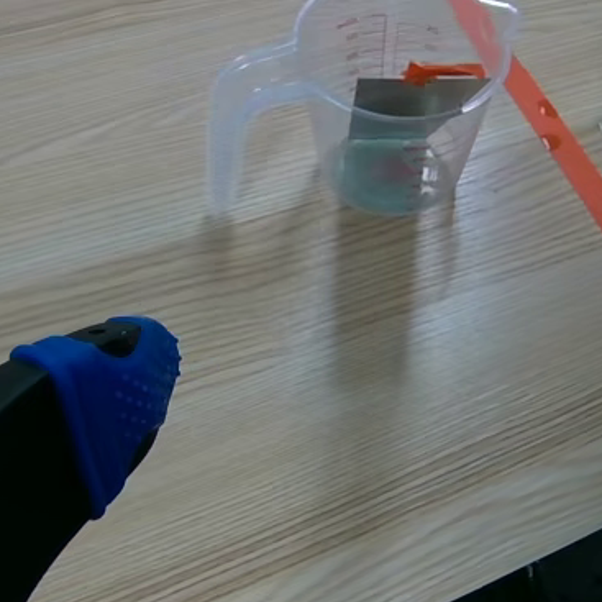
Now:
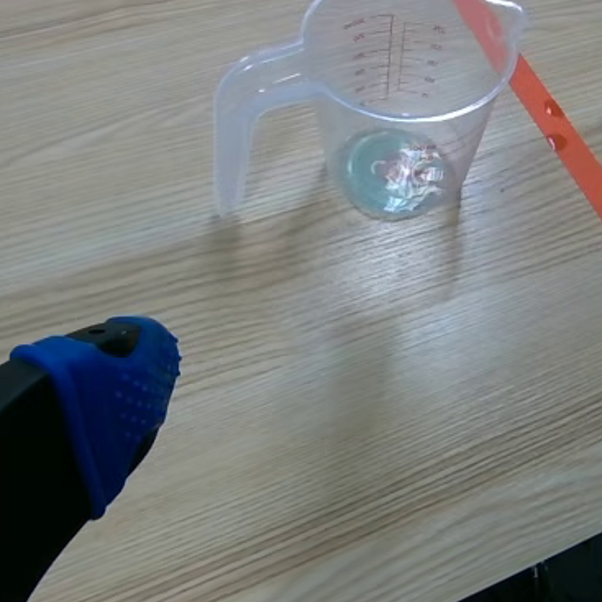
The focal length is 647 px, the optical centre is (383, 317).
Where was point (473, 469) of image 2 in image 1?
[466, 469]
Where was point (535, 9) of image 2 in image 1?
[530, 9]
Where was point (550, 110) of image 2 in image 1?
[543, 110]
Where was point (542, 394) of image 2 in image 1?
[535, 394]
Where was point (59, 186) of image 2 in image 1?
[54, 185]
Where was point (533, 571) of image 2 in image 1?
[528, 570]
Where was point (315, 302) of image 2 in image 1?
[310, 302]
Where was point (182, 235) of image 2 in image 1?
[177, 235]
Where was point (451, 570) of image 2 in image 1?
[445, 569]
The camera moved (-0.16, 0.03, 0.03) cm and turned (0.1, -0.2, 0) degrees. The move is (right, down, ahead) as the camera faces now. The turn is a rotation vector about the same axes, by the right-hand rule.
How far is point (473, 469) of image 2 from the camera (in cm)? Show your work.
In image 1: (466, 469)
Lens distortion: small
Corrected for the turn = (466, 469) rotated by (-0.1, 0.2, 0) degrees = (468, 470)
Disparity in x = 468 - 473 = -5 px, too small to triangulate
Depth ≈ 28.7 cm
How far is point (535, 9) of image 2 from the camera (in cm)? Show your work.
In image 1: (530, 9)
Lens distortion: small
Corrected for the turn = (530, 9) rotated by (-0.1, 0.2, 0) degrees = (532, 10)
Disparity in x = 532 - 535 = -3 px, too small to triangulate
Depth ≈ 42.1 cm
